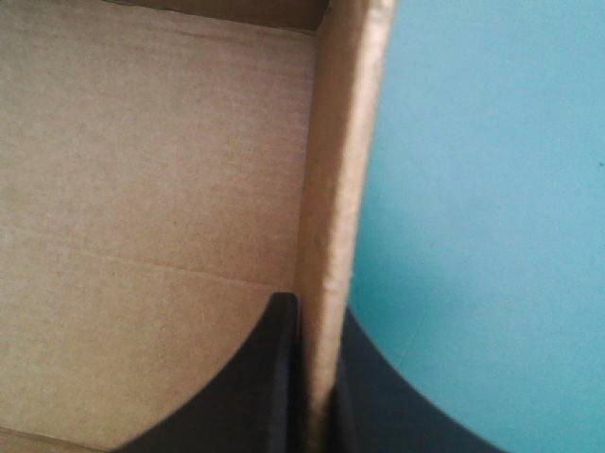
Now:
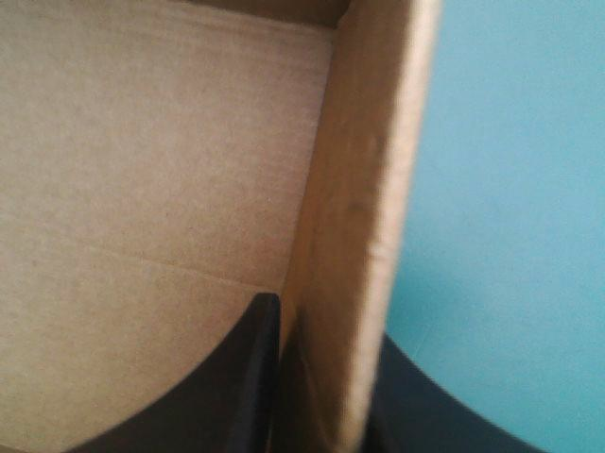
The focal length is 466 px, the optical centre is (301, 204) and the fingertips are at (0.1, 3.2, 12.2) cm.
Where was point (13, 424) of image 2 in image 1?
[57, 418]
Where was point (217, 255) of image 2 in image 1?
[224, 258]
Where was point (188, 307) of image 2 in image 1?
[201, 306]
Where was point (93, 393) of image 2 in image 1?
[124, 387]
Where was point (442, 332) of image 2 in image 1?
[436, 334]
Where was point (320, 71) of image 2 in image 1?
[308, 76]
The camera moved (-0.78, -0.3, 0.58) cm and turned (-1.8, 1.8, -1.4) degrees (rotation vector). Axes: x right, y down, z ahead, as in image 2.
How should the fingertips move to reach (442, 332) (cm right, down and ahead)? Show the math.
Match in image 1: (436, 334)
Lens distortion: small
Without the rotation = (436, 334) rotated by (1.8, -1.8, 1.4) degrees = (416, 320)
Shift in x = 416 − 442 = -26 px
Pixels from centre = 416 − 301 = 115 px
Depth = (focal length × move right − pixels from centre × move ahead) / shift = (466 × (-0.78) − 115 × 0.58) / (-26) = (-363.48 − 66.7) / (-26) = -430.18 / (-26) = 16.5 cm
Right of the camera = (x − centre x) × depth / focal length = (442 − 301) × 16.5 / 466 = 5.0 cm
Down from the camera = (y − centre y) × depth / focal length = (332 − 204) × 16.5 / 466 = 4.5 cm
From the fingertips = (right, down, depth) − fingertips = (5.0, 4.5, 16.5) − (0.1, 3.2, 12.2) = (4.9, 1.3, 4.3) cm
Would the fingertips close on that exact spot? no
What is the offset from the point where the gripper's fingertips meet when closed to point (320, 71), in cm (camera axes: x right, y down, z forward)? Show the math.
Match in image 1: (308, 76)
Lens distortion: small
Without the rotation = (308, 76) rotated by (1.8, -1.8, 1.4) degrees = (297, 60)
Shift in x = 297 − 320 = -23 px
Pixels from centre = 297 − 301 = -4 px
Depth = (focal length × move right − pixels from centre × move ahead) / shift = (466 × (-0.78) − (-4) × 0.58) / (-23) = (-363.48 − (-2.32)) / (-23) = -361.16 / (-23) = 15.7 cm
Right of the camera = (x − centre x) × depth / focal length = (320 − 301) × 15.7 / 466 = 0.6 cm
Down from the camera = (y − centre y) × depth / focal length = (71 − 204) × 15.7 / 466 = -4.5 cm
From the fingertips = (right, down, depth) − fingertips = (0.6, -4.5, 15.7) − (0.1, 3.2, 12.2) = (0.5, -7.7, 3.5) cm
Would the fingertips close on that exact spot? no
